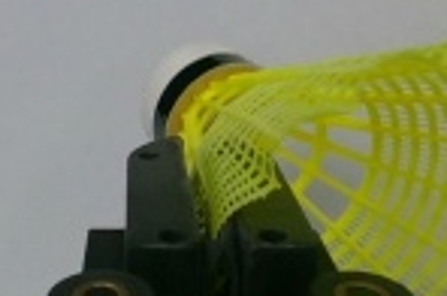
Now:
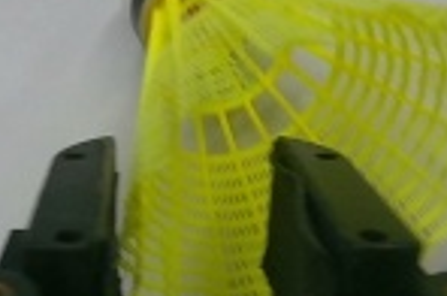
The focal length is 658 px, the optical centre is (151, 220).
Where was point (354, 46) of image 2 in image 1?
moved
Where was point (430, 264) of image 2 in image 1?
out of view
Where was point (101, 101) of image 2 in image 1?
out of view
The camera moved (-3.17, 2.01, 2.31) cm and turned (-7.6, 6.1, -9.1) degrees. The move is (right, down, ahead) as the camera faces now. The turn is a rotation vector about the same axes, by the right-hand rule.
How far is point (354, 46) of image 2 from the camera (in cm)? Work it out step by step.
Same point in image 1: it moved, so can't triangulate
Depth: about 12.3 cm
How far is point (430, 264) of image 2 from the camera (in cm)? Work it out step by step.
Same point in image 1: out of view, so can't triangulate
Depth: about 11.3 cm
